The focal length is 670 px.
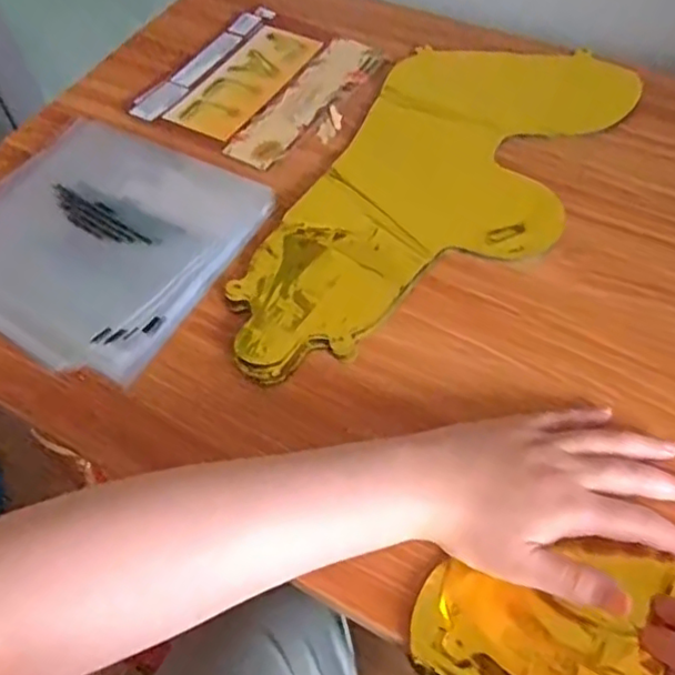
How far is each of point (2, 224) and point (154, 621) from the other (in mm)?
371

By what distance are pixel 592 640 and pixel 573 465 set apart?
0.09 metres

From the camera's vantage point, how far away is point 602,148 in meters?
0.57

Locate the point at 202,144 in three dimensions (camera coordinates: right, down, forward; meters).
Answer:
(-0.117, -0.167, 0.584)

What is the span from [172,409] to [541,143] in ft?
1.23

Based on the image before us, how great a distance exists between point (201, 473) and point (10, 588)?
99mm

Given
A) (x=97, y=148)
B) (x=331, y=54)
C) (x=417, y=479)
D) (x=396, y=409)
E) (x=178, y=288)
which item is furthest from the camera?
(x=331, y=54)

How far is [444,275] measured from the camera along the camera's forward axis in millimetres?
492

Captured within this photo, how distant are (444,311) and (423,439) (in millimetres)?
121

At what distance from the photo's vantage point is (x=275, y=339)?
468 mm

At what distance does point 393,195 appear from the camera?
541 millimetres

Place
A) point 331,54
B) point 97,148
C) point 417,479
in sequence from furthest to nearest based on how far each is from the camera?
point 331,54, point 97,148, point 417,479

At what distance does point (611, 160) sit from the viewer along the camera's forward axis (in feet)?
1.83

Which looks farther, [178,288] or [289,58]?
[289,58]

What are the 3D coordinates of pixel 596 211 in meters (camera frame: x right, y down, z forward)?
(0.203, -0.099, 0.526)

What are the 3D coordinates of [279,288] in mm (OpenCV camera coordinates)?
(-43, -36, 493)

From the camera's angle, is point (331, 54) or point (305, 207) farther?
point (331, 54)

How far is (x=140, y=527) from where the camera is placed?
0.31 meters

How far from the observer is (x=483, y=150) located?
569 millimetres

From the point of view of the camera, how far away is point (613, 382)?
17.50 inches

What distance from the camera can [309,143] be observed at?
0.59 m

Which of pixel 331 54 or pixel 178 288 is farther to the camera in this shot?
pixel 331 54

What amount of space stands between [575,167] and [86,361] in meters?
0.41
